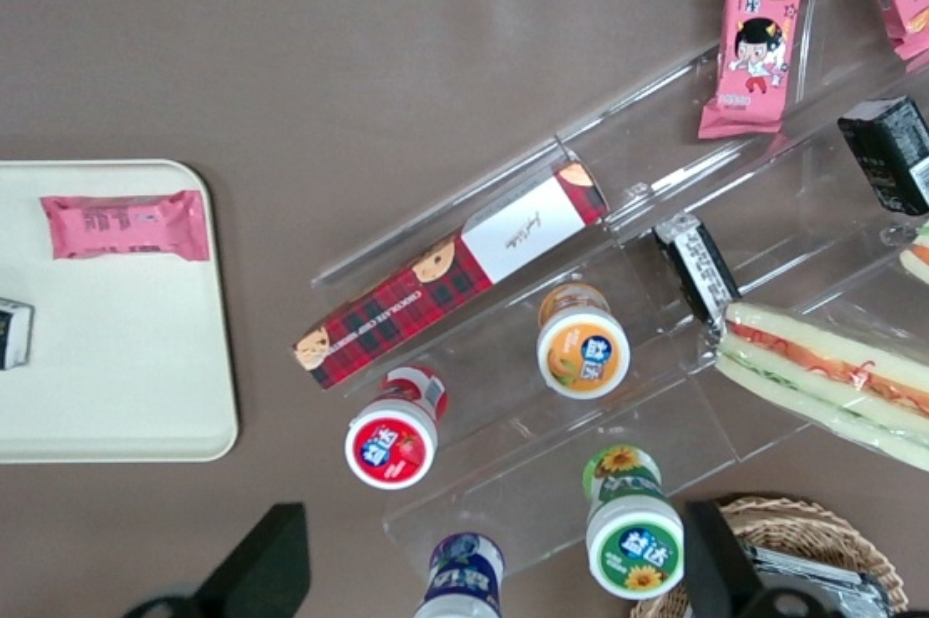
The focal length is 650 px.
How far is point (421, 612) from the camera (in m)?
0.368
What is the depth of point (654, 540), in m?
0.342
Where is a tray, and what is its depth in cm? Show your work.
Pixel: (124, 381)
Edges: (35, 311), (223, 311)
Apparent size = 223 - 35 = 188 px
True size ≈ 16.3 cm
Distance = focal length × true size / apparent size = 650 × 16.3 / 188 = 56.4 cm
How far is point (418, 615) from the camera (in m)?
0.371
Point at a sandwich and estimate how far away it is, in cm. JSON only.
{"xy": [899, 398], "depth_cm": 32.8}
